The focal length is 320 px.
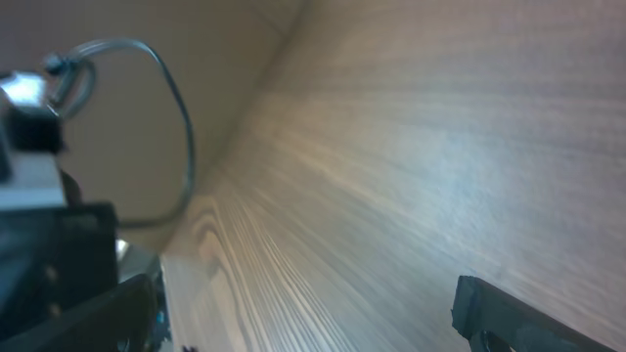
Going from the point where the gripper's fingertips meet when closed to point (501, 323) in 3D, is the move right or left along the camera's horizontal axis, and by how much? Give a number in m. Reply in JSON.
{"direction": "right", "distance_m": 0.046}

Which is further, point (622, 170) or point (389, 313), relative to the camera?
point (389, 313)

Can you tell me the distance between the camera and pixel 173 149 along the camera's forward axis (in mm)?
764

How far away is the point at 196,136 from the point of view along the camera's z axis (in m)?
0.778

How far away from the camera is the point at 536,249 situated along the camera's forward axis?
217 millimetres

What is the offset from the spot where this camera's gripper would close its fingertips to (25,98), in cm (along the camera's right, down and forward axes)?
(-12.8, -7.0, 4.7)

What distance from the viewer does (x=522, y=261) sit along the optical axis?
8.67 inches

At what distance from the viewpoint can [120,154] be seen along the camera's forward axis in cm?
71.8

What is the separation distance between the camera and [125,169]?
0.733 m

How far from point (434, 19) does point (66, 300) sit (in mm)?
450

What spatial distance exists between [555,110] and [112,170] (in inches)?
31.54

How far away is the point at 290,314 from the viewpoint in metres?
0.373

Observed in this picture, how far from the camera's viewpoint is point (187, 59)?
717mm

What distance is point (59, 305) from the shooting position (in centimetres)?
15.7

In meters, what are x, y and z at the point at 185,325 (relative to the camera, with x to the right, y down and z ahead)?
(-0.224, 0.271, 0.568)

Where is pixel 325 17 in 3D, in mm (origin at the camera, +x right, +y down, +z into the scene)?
(33, -334, 666)

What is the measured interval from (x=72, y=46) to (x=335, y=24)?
52.1 cm

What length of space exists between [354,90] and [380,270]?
0.270m

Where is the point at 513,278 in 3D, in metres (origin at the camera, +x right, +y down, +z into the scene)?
(0.143, 0.072, 0.221)

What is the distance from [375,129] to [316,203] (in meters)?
0.123

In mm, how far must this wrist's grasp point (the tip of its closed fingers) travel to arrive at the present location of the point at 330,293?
265

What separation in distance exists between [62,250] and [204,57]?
662mm

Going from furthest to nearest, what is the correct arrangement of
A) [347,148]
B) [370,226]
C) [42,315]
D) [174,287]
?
[174,287], [347,148], [370,226], [42,315]

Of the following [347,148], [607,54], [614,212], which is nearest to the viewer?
[614,212]

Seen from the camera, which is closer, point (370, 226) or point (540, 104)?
point (540, 104)

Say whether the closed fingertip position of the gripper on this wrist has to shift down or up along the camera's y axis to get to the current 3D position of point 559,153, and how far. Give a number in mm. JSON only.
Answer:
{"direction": "up", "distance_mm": 51}
